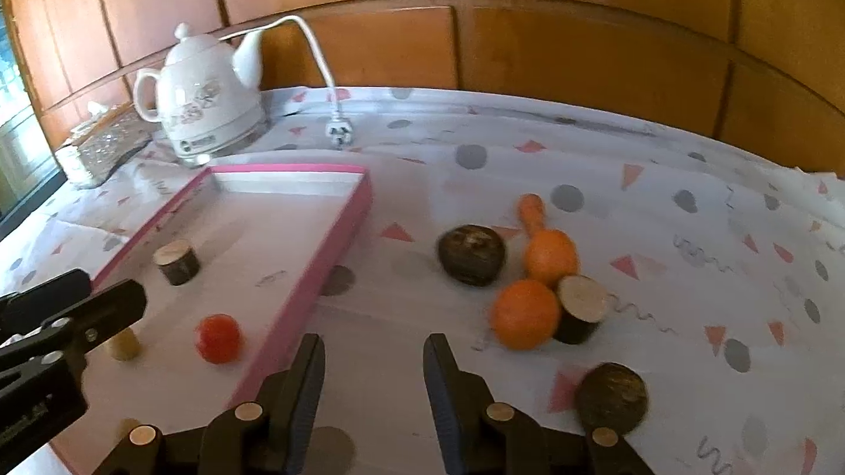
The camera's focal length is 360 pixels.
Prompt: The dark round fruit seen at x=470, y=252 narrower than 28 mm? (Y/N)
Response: N.

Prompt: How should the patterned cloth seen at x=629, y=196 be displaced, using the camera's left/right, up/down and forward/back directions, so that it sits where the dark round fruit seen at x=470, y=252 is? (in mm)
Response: left 180, then down 51, then back 50

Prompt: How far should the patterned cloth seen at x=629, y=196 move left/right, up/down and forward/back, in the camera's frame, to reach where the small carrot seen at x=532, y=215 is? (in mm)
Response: left 118, then down 23, then back 13

